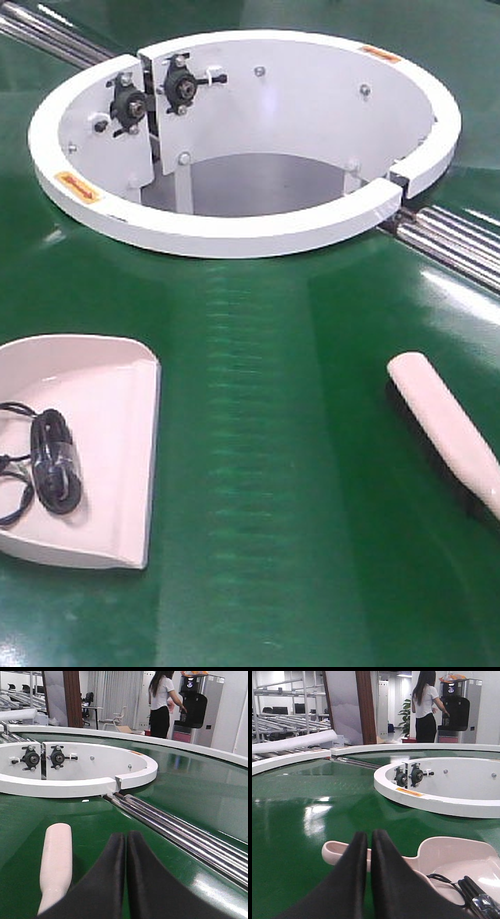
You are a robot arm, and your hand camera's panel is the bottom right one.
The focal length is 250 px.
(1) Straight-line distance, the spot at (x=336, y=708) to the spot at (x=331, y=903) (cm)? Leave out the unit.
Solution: 222.9
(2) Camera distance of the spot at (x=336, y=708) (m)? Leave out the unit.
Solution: 2.134
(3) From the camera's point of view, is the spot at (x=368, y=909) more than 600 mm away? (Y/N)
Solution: N
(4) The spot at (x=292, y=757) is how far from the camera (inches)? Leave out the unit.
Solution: 47.2
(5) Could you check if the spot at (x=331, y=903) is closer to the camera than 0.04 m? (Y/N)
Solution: N
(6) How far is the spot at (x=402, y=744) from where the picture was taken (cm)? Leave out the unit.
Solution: 166.2
